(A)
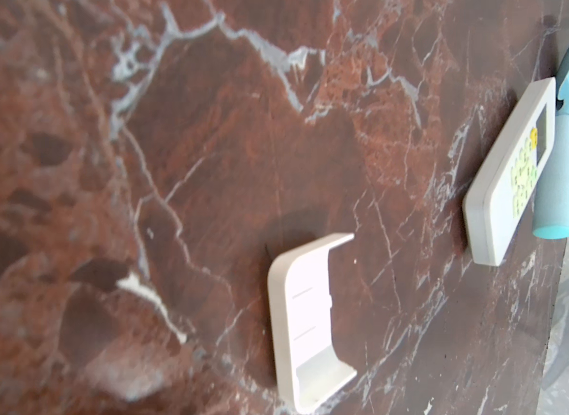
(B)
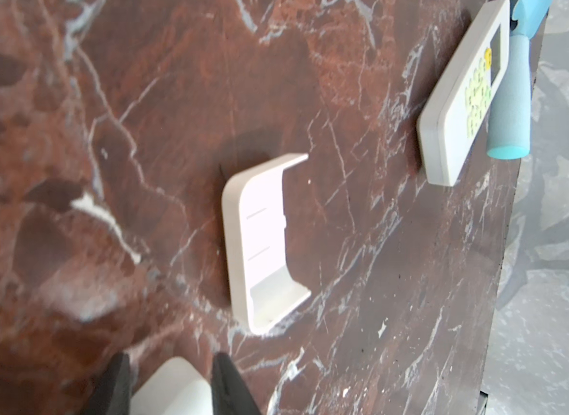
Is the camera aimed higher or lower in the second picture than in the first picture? lower
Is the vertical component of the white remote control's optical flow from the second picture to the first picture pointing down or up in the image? down
